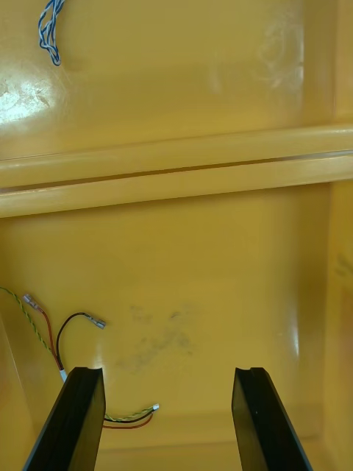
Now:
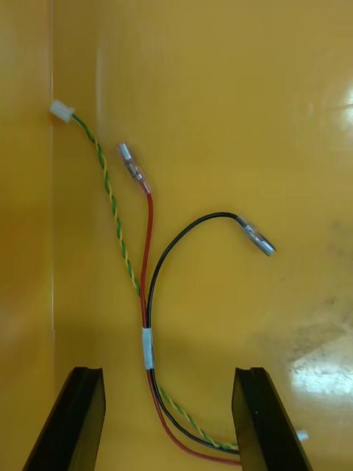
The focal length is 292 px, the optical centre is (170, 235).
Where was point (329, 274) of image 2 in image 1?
[138, 328]
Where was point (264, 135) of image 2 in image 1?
[85, 277]
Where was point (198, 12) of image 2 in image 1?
[39, 236]
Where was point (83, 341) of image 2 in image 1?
[35, 382]
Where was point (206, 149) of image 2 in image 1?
[62, 287]
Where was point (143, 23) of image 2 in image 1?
[17, 245]
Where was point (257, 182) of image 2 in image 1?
[89, 296]
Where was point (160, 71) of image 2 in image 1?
[31, 261]
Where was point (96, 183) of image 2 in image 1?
[18, 311]
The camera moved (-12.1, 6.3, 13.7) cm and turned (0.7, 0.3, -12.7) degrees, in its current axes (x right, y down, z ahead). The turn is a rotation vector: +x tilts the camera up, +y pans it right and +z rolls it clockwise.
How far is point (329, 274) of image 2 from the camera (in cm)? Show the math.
Same point in image 1: (138, 328)
Lens distortion: small
With the camera's turn undone = (138, 328) rotated by (-0.7, -0.3, 12.7) degrees = (116, 322)
Parallax in x = 116 − 329 = -213 px
Pixels from centre = 116 − 170 = -54 px
Depth = (focal length × move right − pixels from centre × move ahead) ÷ parallax = (292 × (-12.1) − (-54) × 13.7) ÷ (-213) = (-3533.2 − (-739.8)) ÷ (-213) = -2793.4 ÷ (-213) = 13.1 cm
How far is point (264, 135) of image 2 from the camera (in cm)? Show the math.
Same point in image 1: (85, 277)
Lens distortion: small
With the camera's turn undone = (85, 277) rotated by (-0.7, -0.3, 12.7) degrees = (76, 261)
Parallax in x = 76 − 264 = -188 px
Pixels from centre = 76 − 170 = -94 px
Depth = (focal length × move right − pixels from centre × move ahead) ÷ parallax = (292 × (-12.1) − (-94) × 13.7) ÷ (-188) = (-3533.2 − (-1287.8)) ÷ (-188) = -2245.4 ÷ (-188) = 11.9 cm
